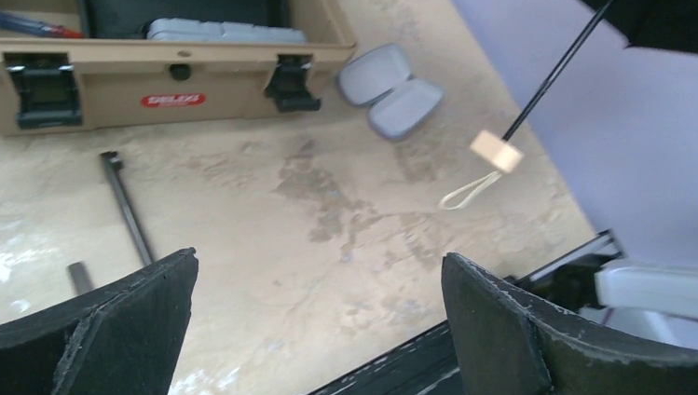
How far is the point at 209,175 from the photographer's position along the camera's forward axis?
1.817 ft

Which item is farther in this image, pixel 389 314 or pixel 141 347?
pixel 389 314

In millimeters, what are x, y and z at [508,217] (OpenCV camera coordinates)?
(297, 37, 751)

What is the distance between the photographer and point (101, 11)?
0.518 m

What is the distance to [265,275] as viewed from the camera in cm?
52.8

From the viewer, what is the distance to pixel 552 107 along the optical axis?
86.9 centimetres

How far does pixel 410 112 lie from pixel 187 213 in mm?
423

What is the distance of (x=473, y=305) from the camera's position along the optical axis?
114 mm

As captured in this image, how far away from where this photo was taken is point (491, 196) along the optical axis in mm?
757

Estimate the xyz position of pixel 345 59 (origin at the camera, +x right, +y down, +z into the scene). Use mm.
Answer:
(-5, -176, 508)

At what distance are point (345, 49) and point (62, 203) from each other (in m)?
0.392

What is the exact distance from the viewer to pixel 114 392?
0.090m

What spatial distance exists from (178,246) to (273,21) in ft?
1.224

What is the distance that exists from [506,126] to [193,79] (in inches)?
25.78

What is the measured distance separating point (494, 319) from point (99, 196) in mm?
520

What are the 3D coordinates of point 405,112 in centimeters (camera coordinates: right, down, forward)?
(10.3, -15.5, 72.8)

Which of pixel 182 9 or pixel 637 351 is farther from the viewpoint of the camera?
pixel 182 9

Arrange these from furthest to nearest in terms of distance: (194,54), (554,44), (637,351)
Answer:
(554,44) > (194,54) > (637,351)

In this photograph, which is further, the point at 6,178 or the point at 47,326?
the point at 6,178

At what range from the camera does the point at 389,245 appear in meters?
0.623

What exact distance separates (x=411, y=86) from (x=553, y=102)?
0.336 metres

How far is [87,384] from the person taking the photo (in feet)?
0.264

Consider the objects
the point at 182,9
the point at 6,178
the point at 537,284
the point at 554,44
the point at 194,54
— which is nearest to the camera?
the point at 194,54
